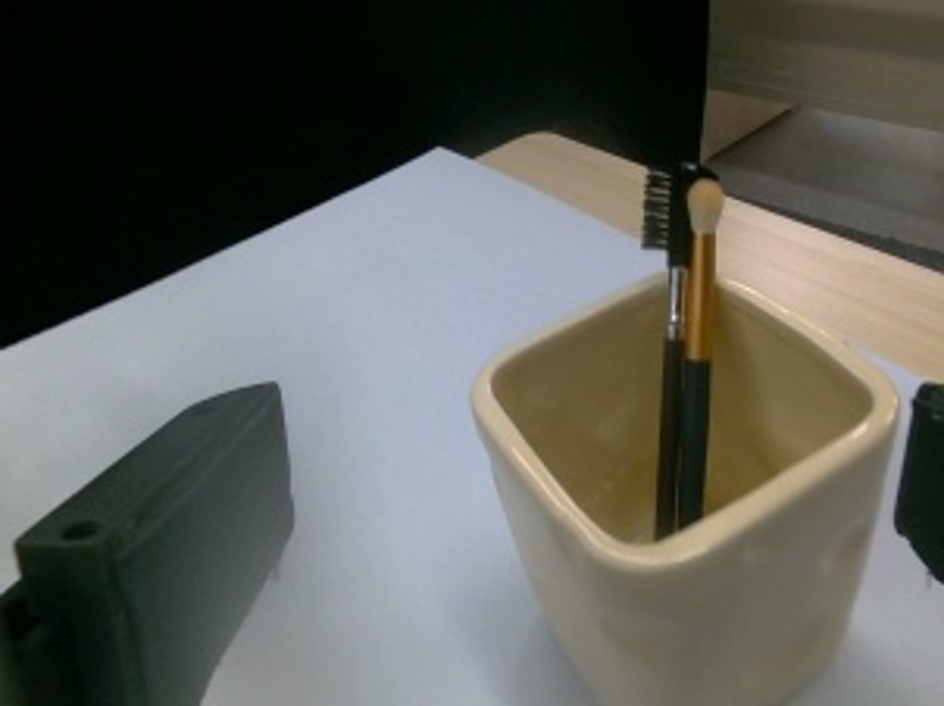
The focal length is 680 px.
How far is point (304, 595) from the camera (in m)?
0.270
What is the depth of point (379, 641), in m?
0.248
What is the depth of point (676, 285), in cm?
19.1
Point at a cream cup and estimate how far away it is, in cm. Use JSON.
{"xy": [686, 541], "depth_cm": 13.0}
